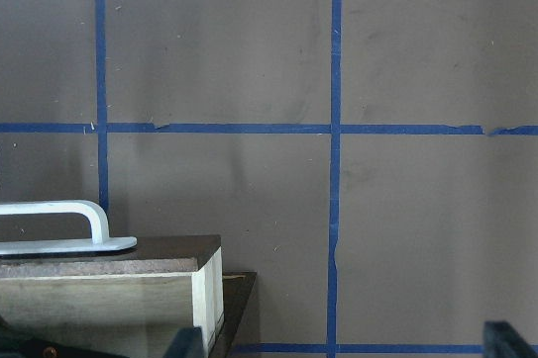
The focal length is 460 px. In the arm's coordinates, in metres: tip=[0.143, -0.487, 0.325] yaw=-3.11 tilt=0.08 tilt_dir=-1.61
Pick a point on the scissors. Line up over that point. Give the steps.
Scissors: at (12, 349)
Spot straight below the gripper: (319, 216)
Offset right in the image ≈ -0.237 m
Offset up in the image ≈ -0.080 m
Image right, in the arm's axes = (cos(yaw), sin(yaw)) = (cos(-3.11), sin(-3.11)) = (-1.000, -0.032)
Image up, in the arm's axes = (-sin(yaw), cos(yaw)) = (0.032, -1.000)
Move = offset right * image right + offset up * image up = -0.237 * (-1.000, -0.032) + (-0.080) * (0.032, -1.000) = (0.234, 0.088) m
Target = tip + move = (0.143, -0.487) + (0.234, 0.088) = (0.377, -0.399) m
Distance to move = sqrt(0.234^2 + 0.088^2) = 0.250 m
Already lined up (within 0.02 m)? 0.250 >= 0.02, so no
